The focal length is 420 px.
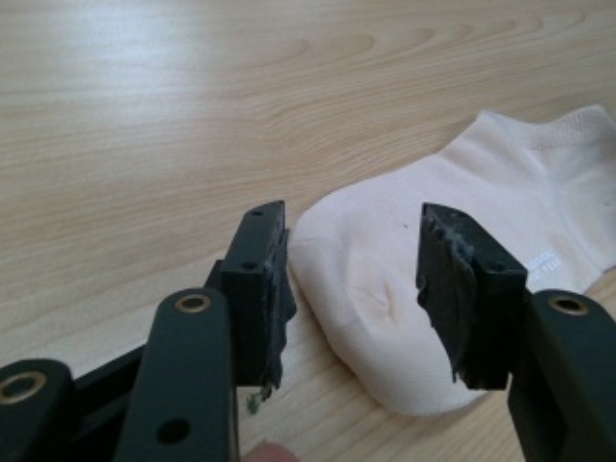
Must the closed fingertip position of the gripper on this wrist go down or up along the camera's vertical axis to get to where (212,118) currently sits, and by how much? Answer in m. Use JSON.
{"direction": "up", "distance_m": 0.052}

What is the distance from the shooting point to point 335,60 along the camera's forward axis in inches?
8.30

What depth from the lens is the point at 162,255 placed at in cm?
12.9

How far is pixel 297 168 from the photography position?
0.16 m

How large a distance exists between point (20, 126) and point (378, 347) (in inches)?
5.47

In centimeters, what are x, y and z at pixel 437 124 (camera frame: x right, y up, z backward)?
(6.3, 5.2, -20.3)

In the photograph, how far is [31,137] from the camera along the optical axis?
0.14m

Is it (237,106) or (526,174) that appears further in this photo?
(526,174)

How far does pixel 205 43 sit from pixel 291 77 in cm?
4.3

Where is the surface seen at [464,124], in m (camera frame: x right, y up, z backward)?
(0.079, 0.054, -0.209)

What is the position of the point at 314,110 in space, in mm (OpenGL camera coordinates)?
(3, 53, -185)

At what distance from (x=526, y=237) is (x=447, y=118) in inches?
2.83

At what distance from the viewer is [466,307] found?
3.04 inches

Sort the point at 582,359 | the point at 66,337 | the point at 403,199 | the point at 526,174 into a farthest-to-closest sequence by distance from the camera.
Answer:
the point at 526,174 > the point at 403,199 > the point at 66,337 > the point at 582,359

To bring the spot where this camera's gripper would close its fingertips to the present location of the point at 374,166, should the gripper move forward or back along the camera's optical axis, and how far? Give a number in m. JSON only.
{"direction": "forward", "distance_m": 0.062}

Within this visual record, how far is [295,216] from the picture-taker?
0.15 m

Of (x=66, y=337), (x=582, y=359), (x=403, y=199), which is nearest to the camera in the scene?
(x=582, y=359)

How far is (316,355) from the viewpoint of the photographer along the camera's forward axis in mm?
124

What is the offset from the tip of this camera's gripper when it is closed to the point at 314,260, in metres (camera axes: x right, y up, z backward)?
(-0.009, -0.002, -0.022)

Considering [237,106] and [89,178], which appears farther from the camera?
[237,106]

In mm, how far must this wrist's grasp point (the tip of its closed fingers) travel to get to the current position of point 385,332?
30

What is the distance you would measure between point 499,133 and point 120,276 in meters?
0.18

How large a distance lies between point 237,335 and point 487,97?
0.693 feet

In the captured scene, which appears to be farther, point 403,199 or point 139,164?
point 403,199

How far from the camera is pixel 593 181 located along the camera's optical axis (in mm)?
210

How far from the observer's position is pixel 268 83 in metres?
0.19

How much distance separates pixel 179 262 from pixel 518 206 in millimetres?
145
